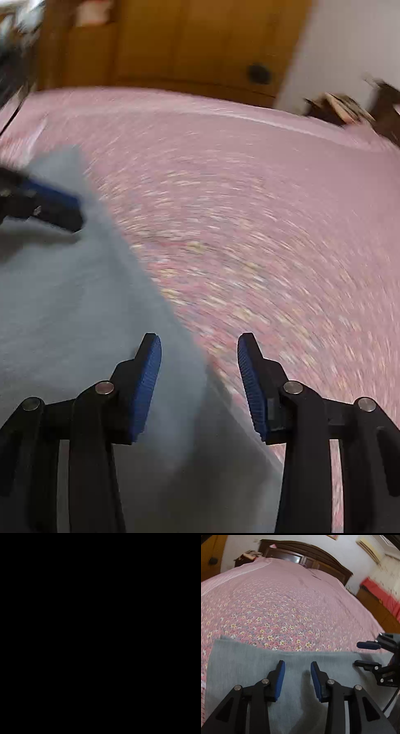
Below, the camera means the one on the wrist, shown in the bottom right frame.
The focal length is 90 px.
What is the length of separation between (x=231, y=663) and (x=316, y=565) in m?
2.22

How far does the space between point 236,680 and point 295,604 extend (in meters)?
0.27

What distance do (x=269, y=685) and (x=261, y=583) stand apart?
1.317 ft

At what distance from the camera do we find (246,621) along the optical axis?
0.582ft

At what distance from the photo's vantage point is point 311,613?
0.987 feet

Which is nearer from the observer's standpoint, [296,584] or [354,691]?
[354,691]

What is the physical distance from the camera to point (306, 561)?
1.57 m

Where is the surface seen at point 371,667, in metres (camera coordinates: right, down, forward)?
(0.166, 0.072, 0.168)

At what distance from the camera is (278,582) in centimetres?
41.4

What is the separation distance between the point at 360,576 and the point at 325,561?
113.3 cm

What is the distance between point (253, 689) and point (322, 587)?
75.0 cm

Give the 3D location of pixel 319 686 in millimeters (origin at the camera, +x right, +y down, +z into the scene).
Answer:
(19, 49, 81)

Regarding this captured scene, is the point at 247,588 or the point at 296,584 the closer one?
the point at 247,588

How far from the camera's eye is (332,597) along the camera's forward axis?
0.56 meters

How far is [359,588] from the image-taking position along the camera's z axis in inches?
87.53

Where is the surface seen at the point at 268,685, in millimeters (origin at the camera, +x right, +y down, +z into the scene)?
(-28, 45, 75)

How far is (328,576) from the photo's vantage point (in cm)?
145.2

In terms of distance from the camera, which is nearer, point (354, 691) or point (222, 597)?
point (354, 691)

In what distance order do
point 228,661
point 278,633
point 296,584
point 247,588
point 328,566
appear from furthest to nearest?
point 328,566
point 296,584
point 247,588
point 278,633
point 228,661

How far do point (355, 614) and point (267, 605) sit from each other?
0.52 meters

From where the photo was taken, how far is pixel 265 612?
0.22m

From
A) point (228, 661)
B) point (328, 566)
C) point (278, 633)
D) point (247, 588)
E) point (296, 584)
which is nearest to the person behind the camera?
point (228, 661)

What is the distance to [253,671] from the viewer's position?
11.2 centimetres
